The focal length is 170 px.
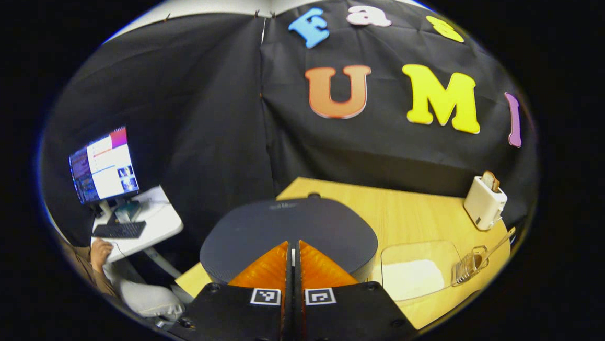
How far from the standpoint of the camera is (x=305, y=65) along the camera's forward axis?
26.13 inches

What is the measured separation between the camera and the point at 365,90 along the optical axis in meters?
0.568

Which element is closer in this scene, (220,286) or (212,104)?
(220,286)

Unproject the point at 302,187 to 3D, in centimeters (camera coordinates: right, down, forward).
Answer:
(-0.1, 8.8, 75.4)

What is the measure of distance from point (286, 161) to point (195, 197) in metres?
0.581

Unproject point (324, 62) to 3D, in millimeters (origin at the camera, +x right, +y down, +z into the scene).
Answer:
(107, -571, 613)

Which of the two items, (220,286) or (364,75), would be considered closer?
(220,286)

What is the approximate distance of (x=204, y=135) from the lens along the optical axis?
72.1cm

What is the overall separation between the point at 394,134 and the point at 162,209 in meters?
1.020

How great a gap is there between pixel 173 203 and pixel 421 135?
1.254m

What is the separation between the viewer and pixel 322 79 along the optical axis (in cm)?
65.0

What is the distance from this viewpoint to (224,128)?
78.0 centimetres

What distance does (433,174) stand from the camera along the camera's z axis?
535mm

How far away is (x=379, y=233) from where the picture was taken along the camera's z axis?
1.411ft

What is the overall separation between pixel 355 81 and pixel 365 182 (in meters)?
0.515

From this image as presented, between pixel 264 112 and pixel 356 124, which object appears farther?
pixel 264 112

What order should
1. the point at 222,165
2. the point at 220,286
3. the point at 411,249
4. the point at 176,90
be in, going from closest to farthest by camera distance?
the point at 220,286 < the point at 411,249 < the point at 176,90 < the point at 222,165

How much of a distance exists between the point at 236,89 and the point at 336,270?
950mm

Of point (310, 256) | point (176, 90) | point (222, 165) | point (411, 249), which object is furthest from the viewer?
point (222, 165)

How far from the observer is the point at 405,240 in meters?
0.380

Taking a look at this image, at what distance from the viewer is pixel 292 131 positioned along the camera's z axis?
32.46 inches

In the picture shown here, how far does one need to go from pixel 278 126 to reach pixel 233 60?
20.59 inches

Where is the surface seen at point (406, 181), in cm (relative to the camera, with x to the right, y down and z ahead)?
(45.6, 5.2, 62.4)
